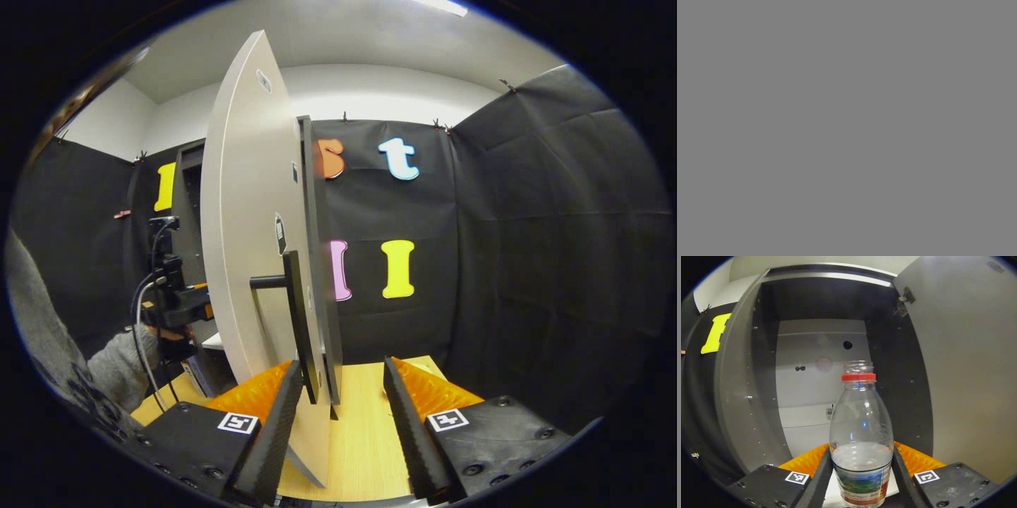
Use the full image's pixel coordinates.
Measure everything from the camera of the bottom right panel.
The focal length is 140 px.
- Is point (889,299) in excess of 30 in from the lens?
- no
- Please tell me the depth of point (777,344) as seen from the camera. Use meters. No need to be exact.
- 0.44 m or so.
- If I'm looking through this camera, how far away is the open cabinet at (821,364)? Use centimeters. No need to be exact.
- Roughly 48 cm.
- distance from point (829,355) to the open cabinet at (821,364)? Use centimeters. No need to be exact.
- 5 cm
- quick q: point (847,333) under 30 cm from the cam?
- no
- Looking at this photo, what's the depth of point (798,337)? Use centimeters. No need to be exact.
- Point (798,337) sits about 47 cm away.
